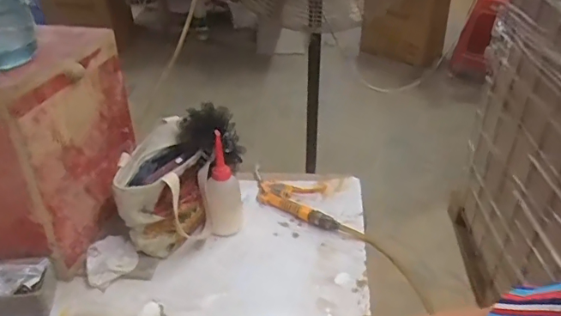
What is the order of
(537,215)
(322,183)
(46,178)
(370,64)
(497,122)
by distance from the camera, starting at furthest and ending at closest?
(370,64), (497,122), (537,215), (322,183), (46,178)

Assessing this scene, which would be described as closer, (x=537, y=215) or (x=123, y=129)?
(x=123, y=129)

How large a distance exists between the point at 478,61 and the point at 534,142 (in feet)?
4.208

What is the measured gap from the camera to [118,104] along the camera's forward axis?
31.19 inches

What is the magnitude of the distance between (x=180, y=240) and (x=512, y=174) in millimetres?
940

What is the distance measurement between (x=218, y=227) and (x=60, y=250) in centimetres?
23.9

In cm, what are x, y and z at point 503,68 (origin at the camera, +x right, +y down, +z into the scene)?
(58.9, -23.6, 125.9)

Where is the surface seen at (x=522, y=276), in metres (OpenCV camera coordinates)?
(0.622, 0.305, 1.227)

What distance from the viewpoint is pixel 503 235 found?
1268 millimetres

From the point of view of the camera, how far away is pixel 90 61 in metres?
0.696

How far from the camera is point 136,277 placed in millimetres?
712

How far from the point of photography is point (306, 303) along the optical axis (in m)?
0.678

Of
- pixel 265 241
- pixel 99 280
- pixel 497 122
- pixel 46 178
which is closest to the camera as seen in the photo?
pixel 46 178

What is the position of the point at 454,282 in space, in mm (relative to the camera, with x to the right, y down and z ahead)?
(568, 408, 1561)

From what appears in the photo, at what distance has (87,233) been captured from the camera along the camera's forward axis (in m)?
0.736

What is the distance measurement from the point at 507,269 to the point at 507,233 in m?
0.105

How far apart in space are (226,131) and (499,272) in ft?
3.050

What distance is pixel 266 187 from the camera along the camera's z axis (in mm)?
891

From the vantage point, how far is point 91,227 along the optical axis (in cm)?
74.7

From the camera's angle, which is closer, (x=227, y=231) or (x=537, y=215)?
(x=227, y=231)

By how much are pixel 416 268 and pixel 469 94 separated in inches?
51.29

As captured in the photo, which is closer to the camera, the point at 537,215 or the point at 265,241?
the point at 265,241

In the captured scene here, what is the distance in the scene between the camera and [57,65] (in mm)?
644
